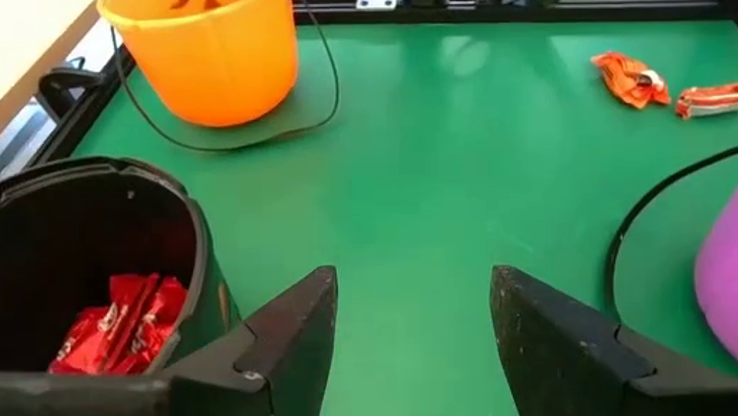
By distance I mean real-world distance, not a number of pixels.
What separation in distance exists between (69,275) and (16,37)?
0.474 meters

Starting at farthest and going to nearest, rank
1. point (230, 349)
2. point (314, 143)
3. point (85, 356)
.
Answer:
1. point (314, 143)
2. point (85, 356)
3. point (230, 349)

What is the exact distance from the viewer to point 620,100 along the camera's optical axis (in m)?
0.460

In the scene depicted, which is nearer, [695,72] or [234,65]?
[234,65]

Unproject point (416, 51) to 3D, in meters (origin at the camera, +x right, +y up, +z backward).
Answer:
(0.055, 0.183, -0.537)

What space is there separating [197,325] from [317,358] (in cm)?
13.5

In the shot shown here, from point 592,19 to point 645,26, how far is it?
0.059m

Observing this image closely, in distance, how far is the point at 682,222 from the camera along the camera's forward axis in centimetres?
36.7

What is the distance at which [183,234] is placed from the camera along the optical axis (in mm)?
278

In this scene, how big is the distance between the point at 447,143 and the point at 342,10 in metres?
0.258

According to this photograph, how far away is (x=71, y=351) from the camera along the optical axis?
302mm

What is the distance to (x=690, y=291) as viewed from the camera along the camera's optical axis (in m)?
0.330

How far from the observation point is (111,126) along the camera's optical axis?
48.9 centimetres

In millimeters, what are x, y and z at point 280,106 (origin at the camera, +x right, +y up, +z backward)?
(-95, 109, -488)

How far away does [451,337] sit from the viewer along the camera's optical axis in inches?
12.56

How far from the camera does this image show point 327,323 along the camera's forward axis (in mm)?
93

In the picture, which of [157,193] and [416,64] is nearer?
[157,193]

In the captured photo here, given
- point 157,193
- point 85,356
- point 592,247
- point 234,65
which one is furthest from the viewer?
point 234,65

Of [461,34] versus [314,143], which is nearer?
[314,143]

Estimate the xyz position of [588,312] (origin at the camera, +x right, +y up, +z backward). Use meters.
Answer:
(0.037, -0.018, -0.078)

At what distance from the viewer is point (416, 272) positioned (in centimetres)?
35.3

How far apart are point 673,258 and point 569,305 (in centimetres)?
32.9

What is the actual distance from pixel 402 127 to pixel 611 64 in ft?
0.744
